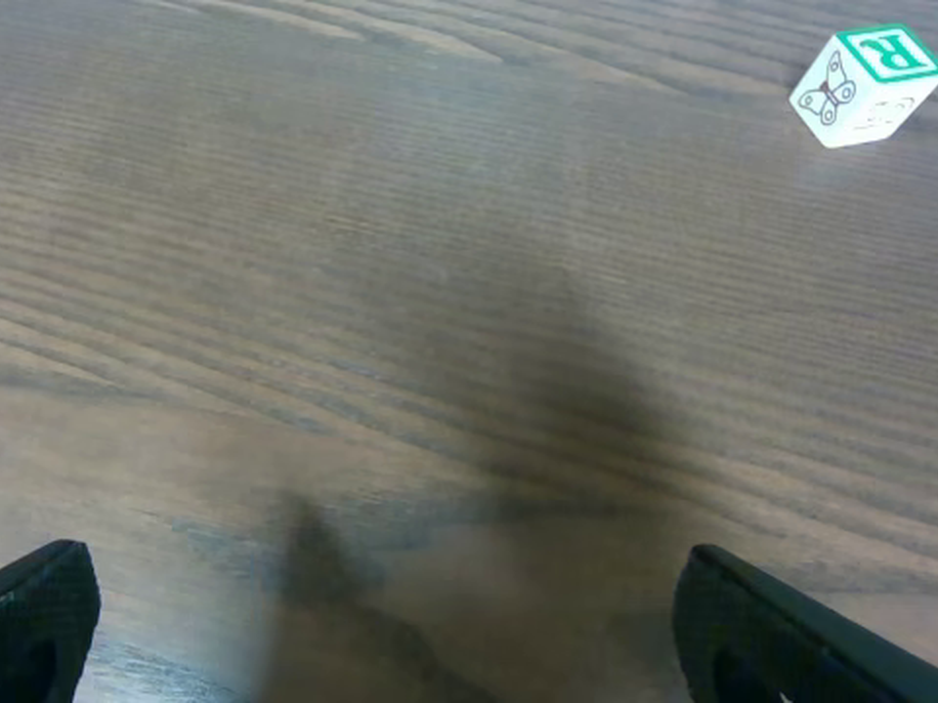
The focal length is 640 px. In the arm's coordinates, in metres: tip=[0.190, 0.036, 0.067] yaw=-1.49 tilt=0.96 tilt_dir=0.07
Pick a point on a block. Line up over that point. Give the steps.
Block: pixel (876, 71)
Spot straight below the gripper: (371, 629)
Gap right in the picture ~ 0.177 m
Gap up in the picture ~ 0.180 m
Picture right, in the arm's axes = (cos(yaw), sin(yaw)) = (cos(-1.49), sin(-1.49)) = (0.081, -0.997)
Picture up, in the arm's axes = (-sin(yaw), cos(yaw)) = (0.997, 0.081)
Move = gap right * picture right + gap up * picture up = 0.177 * (0.081, -0.997) + 0.180 * (0.997, 0.081) = (0.194, -0.162) m
Goal = tip + move = (0.190, 0.036) + (0.194, -0.162) = (0.384, -0.126) m
Distance to move = sqrt(0.194**2 + (-0.162)**2) = 0.253 m
Already lined up (within 0.02 m)? 0.253 >= 0.02, so no
